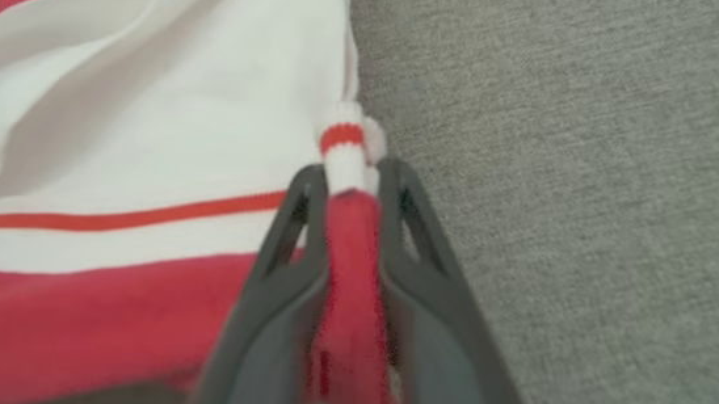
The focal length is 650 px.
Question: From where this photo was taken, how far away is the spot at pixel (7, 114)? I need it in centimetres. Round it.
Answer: Estimated at 14 centimetres.

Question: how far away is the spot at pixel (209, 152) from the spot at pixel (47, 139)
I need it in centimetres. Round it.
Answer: Straight line: 4 centimetres.

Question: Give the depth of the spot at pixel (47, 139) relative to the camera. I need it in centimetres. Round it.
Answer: Looks like 14 centimetres.

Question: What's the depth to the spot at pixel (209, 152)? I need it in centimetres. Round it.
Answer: Maybe 14 centimetres.

